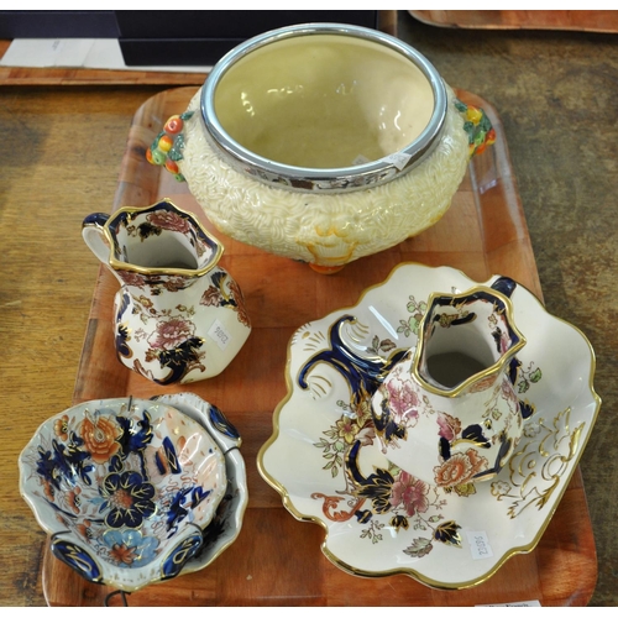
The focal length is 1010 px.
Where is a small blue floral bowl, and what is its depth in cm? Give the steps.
Pixel: (122, 490)
Endpoints: (19, 460), (214, 512)
Size in pixels = sqrt((214 - 19)^2 + (512 - 460)^2) = 202 px
Real size: about 13.7 cm
Depth = focal length * real size / size in pixels = 1010 * 13.7 / 202 = 68.5 cm
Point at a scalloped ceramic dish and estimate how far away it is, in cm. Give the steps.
Pixel: (394, 498)
Endpoints: (261, 449), (590, 431)
Size in pixels = sqrt((590 - 261)^2 + (449 - 431)^2) = 329 px
Real size: about 22.3 cm
Depth = focal length * real size / size in pixels = 1010 * 22.3 / 329 = 68.5 cm
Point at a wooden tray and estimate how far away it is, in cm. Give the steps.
Pixel: (261, 385)
Endpoints: (194, 88), (383, 603)
Size in pixels = sqrt((383 - 194)^2 + (603 - 88)^2) = 549 px
Real size: about 41.2 cm
Depth = focal length * real size / size in pixels = 1010 * 41.2 / 549 = 75.8 cm
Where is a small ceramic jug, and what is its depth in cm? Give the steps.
Pixel: (454, 391)
Endpoints: (427, 482), (498, 279)
Size in pixels = sqrt((498 - 427)^2 + (482 - 279)^2) = 215 px
Real size: about 13.6 cm
Depth = focal length * real size / size in pixels = 1010 * 13.6 / 215 = 63.9 cm
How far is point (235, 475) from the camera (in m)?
0.669
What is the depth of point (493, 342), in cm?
62.7
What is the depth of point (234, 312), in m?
0.736
